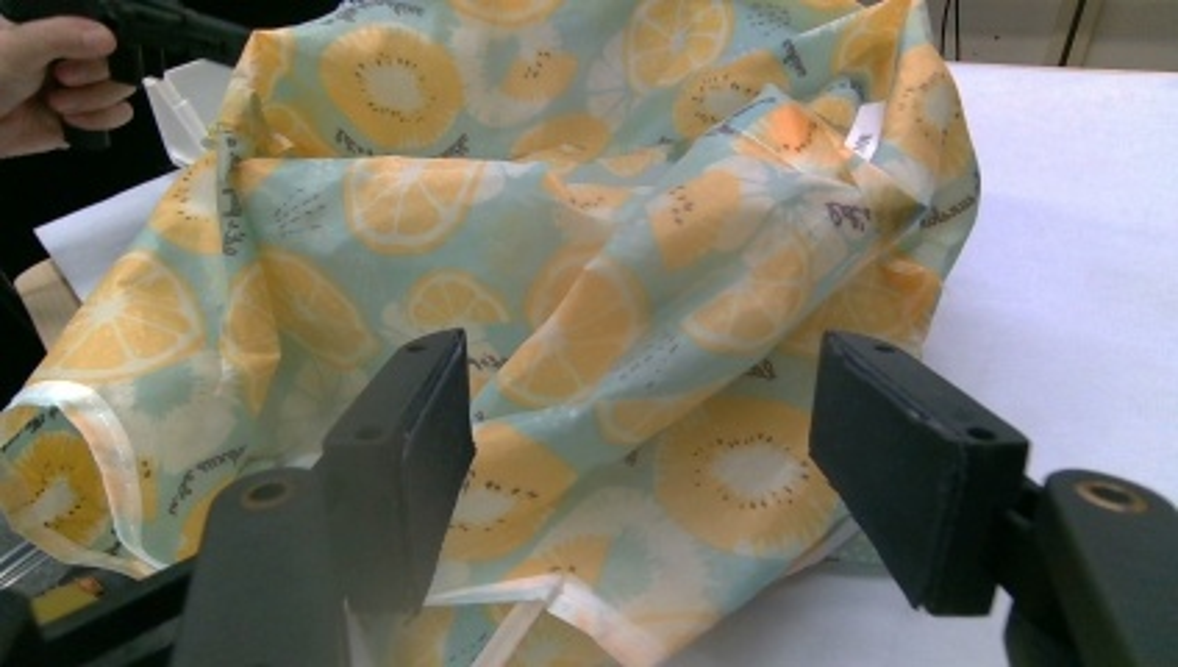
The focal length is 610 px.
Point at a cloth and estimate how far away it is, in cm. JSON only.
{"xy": [648, 187], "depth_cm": 15.6}
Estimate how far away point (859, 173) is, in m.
0.143
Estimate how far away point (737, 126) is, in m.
0.170
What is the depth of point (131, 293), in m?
0.181
